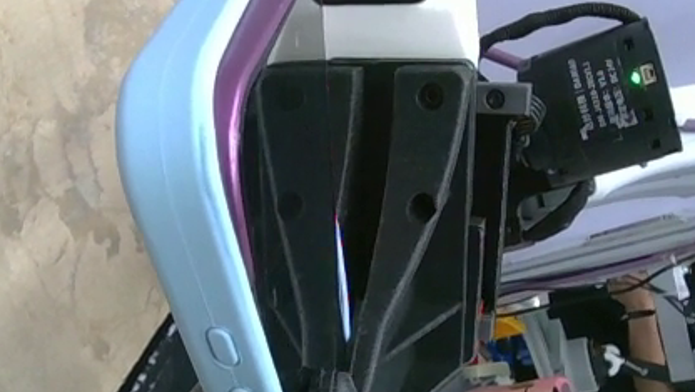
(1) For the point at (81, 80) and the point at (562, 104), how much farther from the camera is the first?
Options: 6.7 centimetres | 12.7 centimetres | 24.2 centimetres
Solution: 12.7 centimetres
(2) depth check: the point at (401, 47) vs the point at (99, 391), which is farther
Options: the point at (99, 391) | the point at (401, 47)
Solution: the point at (99, 391)
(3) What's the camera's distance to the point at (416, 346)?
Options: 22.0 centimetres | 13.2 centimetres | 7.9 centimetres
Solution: 22.0 centimetres
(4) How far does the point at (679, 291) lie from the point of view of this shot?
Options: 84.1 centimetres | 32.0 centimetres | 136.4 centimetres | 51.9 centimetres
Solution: 84.1 centimetres
